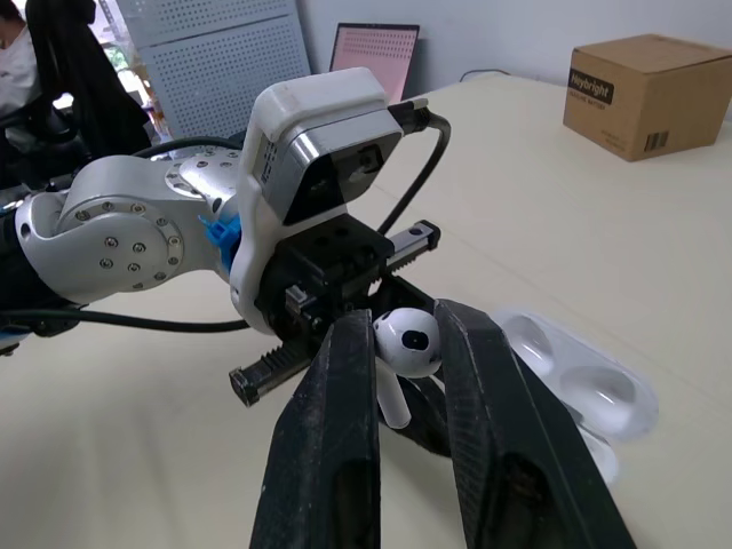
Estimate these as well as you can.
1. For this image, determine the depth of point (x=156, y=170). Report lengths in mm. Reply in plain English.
About 227 millimeters.
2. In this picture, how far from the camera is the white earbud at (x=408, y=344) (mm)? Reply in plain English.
The depth is 96 millimeters.
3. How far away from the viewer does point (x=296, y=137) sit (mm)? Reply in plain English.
It's roughly 132 millimeters from the lens.
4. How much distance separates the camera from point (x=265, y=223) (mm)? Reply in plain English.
Somewhere near 166 millimeters.
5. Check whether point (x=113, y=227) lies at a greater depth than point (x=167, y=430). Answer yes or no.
no
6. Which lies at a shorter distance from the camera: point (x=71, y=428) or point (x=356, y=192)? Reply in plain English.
I'd say point (x=356, y=192).
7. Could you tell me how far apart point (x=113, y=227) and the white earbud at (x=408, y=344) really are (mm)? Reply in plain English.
Just about 175 millimeters.
